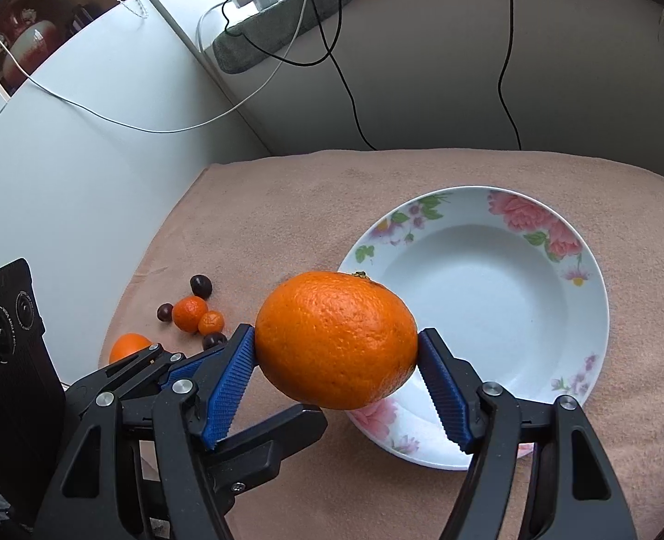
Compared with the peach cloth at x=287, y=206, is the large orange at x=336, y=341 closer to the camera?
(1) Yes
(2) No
(1)
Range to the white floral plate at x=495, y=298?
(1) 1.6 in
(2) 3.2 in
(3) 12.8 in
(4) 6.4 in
(4)
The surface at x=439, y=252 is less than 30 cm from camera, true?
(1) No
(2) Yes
(2)
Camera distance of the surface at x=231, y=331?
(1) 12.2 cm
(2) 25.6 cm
(2)
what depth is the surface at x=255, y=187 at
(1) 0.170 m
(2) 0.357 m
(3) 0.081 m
(2)
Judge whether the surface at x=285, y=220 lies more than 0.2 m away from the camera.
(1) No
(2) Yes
(2)
